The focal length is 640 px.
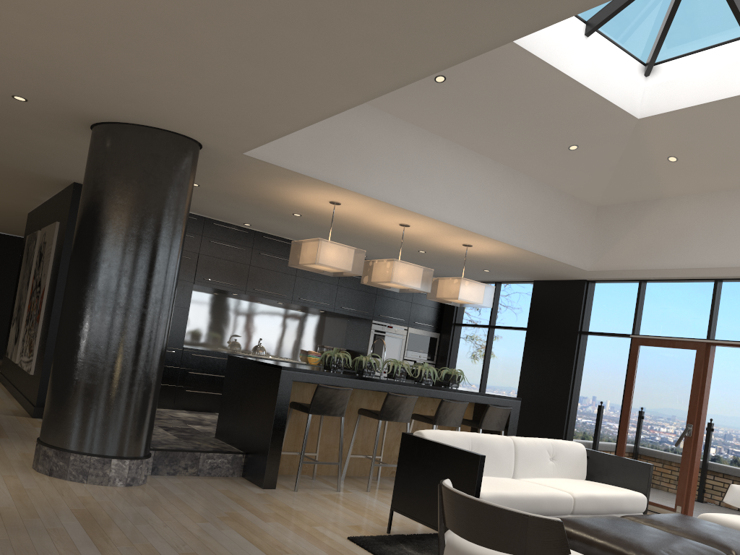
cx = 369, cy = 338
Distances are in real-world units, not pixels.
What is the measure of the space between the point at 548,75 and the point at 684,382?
152 inches

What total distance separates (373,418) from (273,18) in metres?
3.97

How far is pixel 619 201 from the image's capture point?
763 centimetres

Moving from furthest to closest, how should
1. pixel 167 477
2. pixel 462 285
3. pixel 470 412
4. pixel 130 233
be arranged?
pixel 470 412, pixel 462 285, pixel 167 477, pixel 130 233

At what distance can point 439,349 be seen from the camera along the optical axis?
10646 millimetres

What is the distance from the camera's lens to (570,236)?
25.1ft

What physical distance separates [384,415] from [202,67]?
355 centimetres

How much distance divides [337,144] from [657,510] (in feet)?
17.6

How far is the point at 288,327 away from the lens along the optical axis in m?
9.79

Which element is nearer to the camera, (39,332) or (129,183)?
(129,183)

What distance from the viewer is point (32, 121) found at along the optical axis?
519 centimetres

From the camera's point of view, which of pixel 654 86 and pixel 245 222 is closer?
pixel 654 86

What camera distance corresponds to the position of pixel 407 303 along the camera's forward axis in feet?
33.6

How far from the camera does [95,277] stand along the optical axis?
484 centimetres

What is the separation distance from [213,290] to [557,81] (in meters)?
5.17

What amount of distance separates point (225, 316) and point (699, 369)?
6.16 metres

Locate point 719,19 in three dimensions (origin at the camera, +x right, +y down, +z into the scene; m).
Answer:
(2.92, -2.67, 5.34)

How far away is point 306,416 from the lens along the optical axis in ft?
20.8

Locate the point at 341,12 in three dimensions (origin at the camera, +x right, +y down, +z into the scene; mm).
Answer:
(-126, -1440, 2819)

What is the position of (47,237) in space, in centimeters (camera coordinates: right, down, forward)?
(-411, -129, 812)

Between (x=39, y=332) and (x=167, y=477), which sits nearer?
(x=167, y=477)

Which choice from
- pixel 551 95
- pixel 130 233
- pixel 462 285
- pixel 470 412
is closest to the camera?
pixel 130 233

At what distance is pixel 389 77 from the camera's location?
3.39 m
